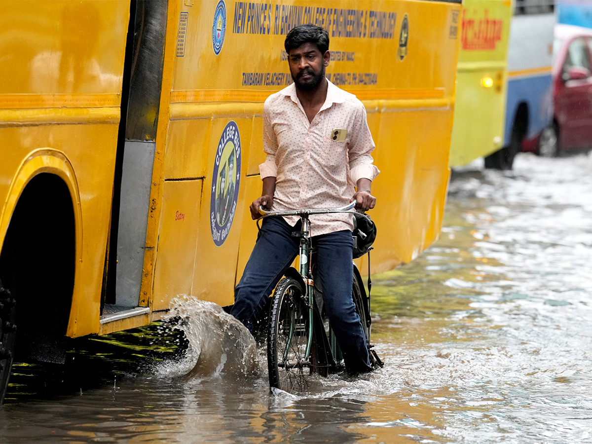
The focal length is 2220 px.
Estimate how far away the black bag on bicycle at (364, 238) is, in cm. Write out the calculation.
Edges: (357, 212), (356, 258)
Physical size: about 23.9 cm
Apparent size = sqrt((357 - 356)^2 + (258 - 212)^2) = 46 px
Depth = focal length * physical size / apparent size = 2220 * 23.9 / 46 = 1153.4 cm
